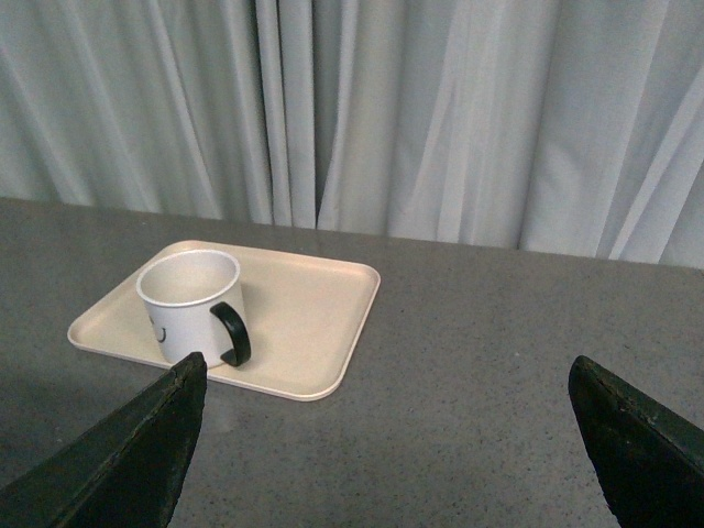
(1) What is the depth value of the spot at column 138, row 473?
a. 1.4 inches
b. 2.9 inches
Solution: b
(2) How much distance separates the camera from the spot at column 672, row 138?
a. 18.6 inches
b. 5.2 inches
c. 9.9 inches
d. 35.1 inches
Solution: a
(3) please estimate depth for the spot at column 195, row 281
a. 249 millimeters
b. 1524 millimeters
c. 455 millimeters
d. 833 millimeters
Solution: c
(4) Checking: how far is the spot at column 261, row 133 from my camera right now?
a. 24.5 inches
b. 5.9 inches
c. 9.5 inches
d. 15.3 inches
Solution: a
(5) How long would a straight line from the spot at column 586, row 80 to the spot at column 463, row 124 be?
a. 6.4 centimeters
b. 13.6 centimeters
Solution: b
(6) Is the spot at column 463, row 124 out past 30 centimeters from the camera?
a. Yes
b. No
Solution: a
